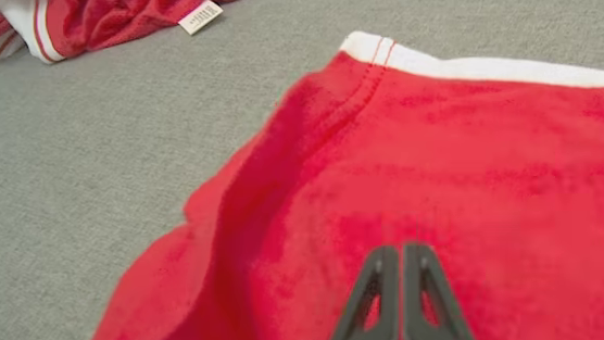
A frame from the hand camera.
Estimate the distance between the camera and the point at (519,176). Give it in inches. I'd say 5.0 inches.
What is the distance between the camera and the point at (170,214)? Give it in inches. The depth is 9.4 inches.
What's the z-distance of the point at (337,297) from the camera? Give it in inches. Roughly 4.9 inches.
